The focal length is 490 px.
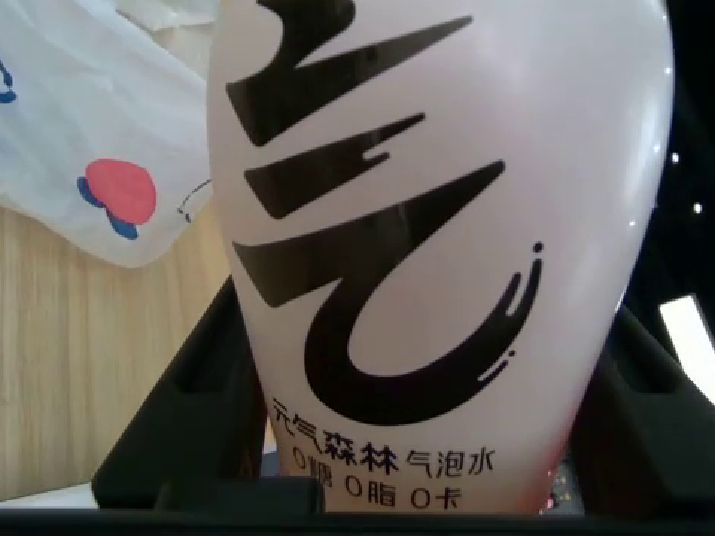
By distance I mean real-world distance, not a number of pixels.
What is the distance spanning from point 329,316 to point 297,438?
27 millimetres

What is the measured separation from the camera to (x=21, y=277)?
161mm

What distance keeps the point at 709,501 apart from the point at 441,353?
39 mm

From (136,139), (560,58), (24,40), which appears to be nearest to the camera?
(560,58)

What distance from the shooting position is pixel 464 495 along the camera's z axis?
3.06 inches

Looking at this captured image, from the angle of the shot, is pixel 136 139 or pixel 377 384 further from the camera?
pixel 136 139

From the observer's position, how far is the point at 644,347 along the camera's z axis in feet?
0.29

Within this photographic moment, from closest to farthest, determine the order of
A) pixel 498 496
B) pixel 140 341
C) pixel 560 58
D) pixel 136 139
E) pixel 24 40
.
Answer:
pixel 560 58 → pixel 498 496 → pixel 24 40 → pixel 136 139 → pixel 140 341

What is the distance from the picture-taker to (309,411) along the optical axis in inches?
3.01

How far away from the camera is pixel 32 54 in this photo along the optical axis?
14.0cm

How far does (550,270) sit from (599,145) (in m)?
0.02

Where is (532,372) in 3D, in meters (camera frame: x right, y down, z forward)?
(0.025, 0.015, 0.069)

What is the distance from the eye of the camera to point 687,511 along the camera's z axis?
6.2cm

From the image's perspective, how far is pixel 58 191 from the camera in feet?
0.51

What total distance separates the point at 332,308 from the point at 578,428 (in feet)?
0.18

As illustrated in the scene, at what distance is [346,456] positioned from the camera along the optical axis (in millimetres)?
77

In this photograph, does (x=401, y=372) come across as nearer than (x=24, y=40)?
Yes

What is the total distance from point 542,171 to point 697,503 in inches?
1.89

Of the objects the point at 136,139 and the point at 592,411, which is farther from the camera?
the point at 136,139

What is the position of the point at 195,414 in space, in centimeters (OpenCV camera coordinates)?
(-2.4, 2.2, 7.5)

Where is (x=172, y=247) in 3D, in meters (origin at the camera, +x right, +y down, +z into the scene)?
(-0.107, -0.012, 0.286)

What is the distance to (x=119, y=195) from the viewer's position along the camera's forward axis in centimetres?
16.9

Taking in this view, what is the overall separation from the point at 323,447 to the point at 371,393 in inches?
0.60
